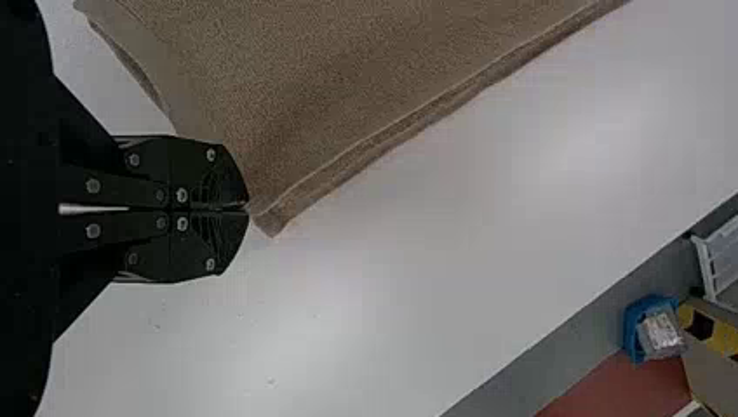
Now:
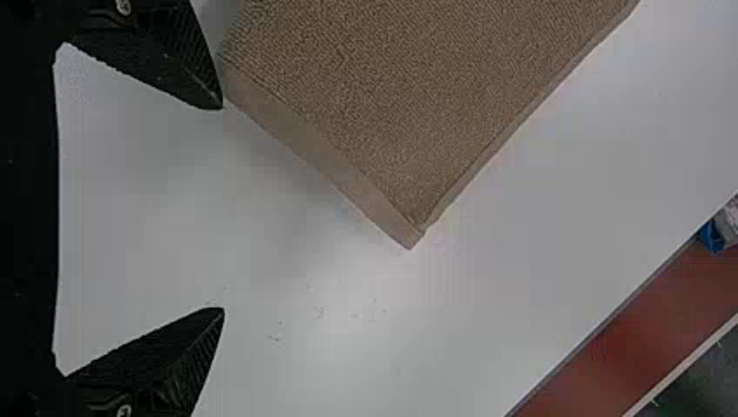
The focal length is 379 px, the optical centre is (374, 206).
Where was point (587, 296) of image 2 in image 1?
[469, 354]
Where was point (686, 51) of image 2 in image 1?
[567, 155]
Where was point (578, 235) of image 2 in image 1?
[464, 293]
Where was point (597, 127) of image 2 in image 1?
[488, 199]
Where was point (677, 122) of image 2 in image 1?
[559, 212]
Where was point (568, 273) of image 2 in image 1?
[452, 327]
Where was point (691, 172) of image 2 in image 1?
[570, 260]
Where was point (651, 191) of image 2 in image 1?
[534, 268]
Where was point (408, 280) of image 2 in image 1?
[297, 297]
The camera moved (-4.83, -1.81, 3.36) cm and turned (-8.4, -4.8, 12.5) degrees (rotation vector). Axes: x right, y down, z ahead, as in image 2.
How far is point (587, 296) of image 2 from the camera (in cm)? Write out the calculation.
Same point in image 1: (469, 354)
Lens distortion: small
Corrected for the turn = (469, 354) rotated by (8.4, 4.8, -12.5) degrees = (522, 270)
Shift in x = 522 - 587 = -65 px
Pixels from centre = 522 - 374 = 148 px
Depth = (focal length * move right - pixels from centre * move ahead) / shift = (379 * (-4.83) - 148 * 3.36) / (-65) = (-1830.57 - 497.28) / (-65) = -2327.85 / (-65) = 35.8 cm
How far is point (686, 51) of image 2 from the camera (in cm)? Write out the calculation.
Same point in image 1: (567, 155)
Lens distortion: small
Corrected for the turn = (567, 155) rotated by (8.4, 4.8, -12.5) degrees = (594, 45)
Shift in x = 594 - 686 = -92 px
Pixels from centre = 594 - 374 = 220 px
Depth = (focal length * move right - pixels from centre * move ahead) / shift = (379 * (-4.83) - 220 * 3.36) / (-92) = (-1830.57 - 739.2) / (-92) = -2569.77 / (-92) = 27.9 cm
